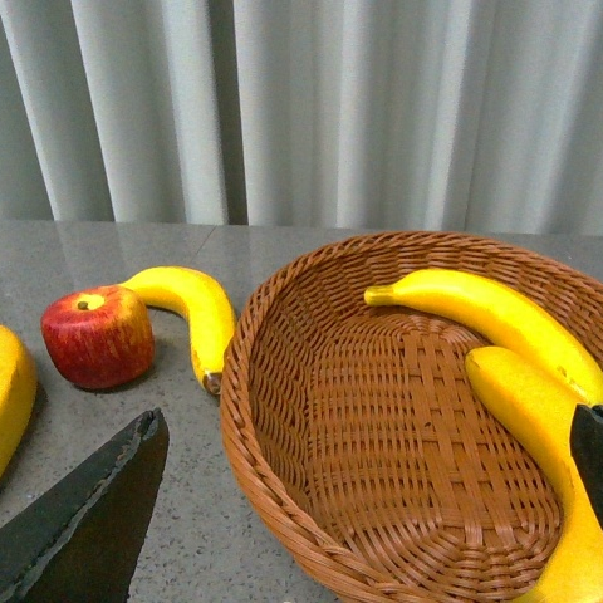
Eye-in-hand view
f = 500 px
<question>With respect to the gripper, is the banana basket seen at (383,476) located on the left or on the right?
1. left
2. right</question>
<answer>2. right</answer>
<question>The banana basket relative to the end effector axis, up/down, as seen from the wrist camera?
1. 0.149 m down
2. 0.149 m up</question>
<answer>1. 0.149 m down</answer>
<question>What is the lateral distance, with direction, from the gripper tips to the thick banana seen at (479,302)?
1. 0.116 m to the left
2. 0.116 m to the right</question>
<answer>2. 0.116 m to the right</answer>
<question>Determine if the end effector, advanced 0.41 m along its pointing direction, would still be short of the thick banana seen at (479,302).
1. No
2. Yes</question>
<answer>1. No</answer>
<question>Work out how far the gripper fingertips are from the apple seen at (96,329).
1. 0.602 m
2. 0.125 m
3. 0.274 m
4. 0.057 m</question>
<answer>3. 0.274 m</answer>
<question>Project the fingertip-to-banana basket vector onto the approach axis: how long is it?
1. 0.116 m
2. 0.057 m
3. 0.081 m
4. 0.167 m</question>
<answer>1. 0.116 m</answer>
